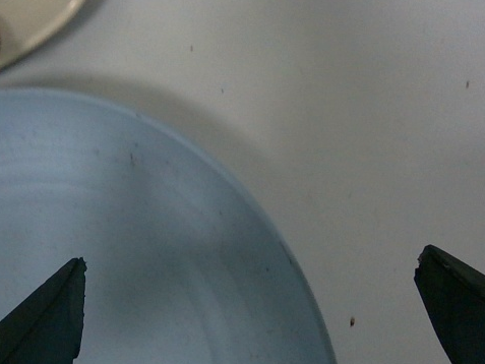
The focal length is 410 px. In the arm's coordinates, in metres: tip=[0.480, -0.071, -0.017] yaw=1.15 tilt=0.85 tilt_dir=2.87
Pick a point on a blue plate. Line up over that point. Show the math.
Blue plate: pixel (78, 216)
Going straight down, the gripper lands at: (242, 271)
Offset right in the picture: about -0.064 m
Offset up in the picture: about 0.021 m
Picture right, in the arm's axes = (cos(yaw), sin(yaw)) = (cos(1.15), sin(1.15)) = (0.408, 0.913)
Picture up, in the arm's axes = (-sin(yaw), cos(yaw)) = (-0.913, 0.408)
Move = offset right * picture right + offset up * picture up = -0.064 * (0.408, 0.913) + 0.021 * (-0.913, 0.408) = (-0.045, -0.050) m
Goal = tip + move = (0.480, -0.071) + (-0.045, -0.050) = (0.435, -0.121) m
Distance to move = sqrt((-0.045)^2 + (-0.050)^2) = 0.067 m
Lined up before moving (within 0.02 m)? 0.067 >= 0.02, so no
